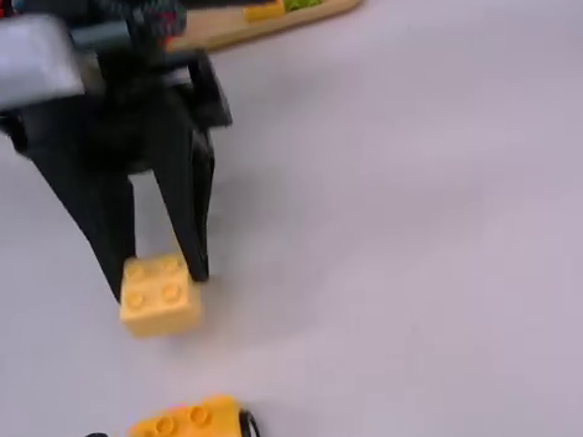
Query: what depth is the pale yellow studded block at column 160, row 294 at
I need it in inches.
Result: 8.8 inches
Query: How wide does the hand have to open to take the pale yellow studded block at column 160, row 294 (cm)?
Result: 3.5 centimeters
